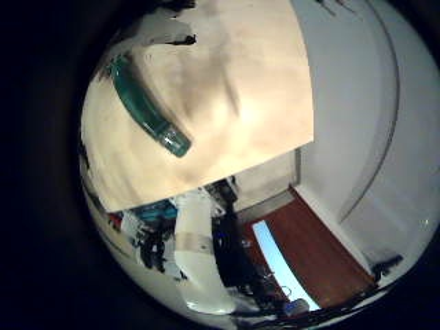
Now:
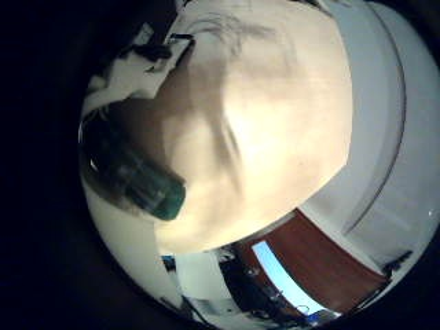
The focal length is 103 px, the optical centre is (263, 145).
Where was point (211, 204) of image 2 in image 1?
[207, 145]
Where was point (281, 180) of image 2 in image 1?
[243, 138]
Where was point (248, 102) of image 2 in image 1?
[222, 100]
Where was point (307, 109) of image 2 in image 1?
[256, 100]
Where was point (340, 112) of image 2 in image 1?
[291, 100]
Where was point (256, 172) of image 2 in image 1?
[228, 131]
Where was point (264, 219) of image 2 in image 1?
[237, 164]
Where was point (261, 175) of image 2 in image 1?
[231, 133]
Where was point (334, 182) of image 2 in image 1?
[329, 168]
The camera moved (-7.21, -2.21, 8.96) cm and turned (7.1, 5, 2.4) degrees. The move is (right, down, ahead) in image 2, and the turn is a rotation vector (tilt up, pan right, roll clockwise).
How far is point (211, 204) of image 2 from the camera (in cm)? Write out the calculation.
In image 1: (207, 145)
Lens distortion: too large to triangulate
Depth by eye ≈ 7.1 cm
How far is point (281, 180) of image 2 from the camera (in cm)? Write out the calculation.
In image 1: (243, 138)
Lens distortion: small
Without the rotation = (243, 138) rotated by (-7.1, -5, -2.4) degrees = (233, 152)
Shift in x = 233 - 281 = -48 px
Pixels from centre = 233 - 263 = -30 px
Depth = (focal length * move right - pixels from centre * move ahead) / shift = (103 * (-7.21) - (-30) * 8.96) / (-48) = (-742.63 - (-268.8)) / (-48) = -473.83 / (-48) = 9.9 cm
